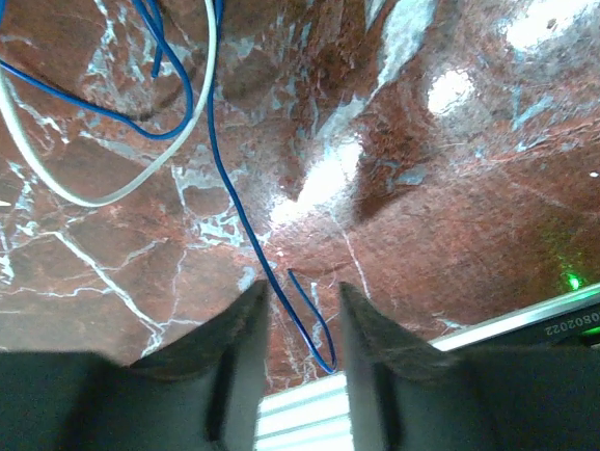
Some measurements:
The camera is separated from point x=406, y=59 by 114mm.
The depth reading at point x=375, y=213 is 153mm.
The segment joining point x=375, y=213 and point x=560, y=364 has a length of 122mm.
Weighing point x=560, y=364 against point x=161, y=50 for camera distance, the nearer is point x=560, y=364.
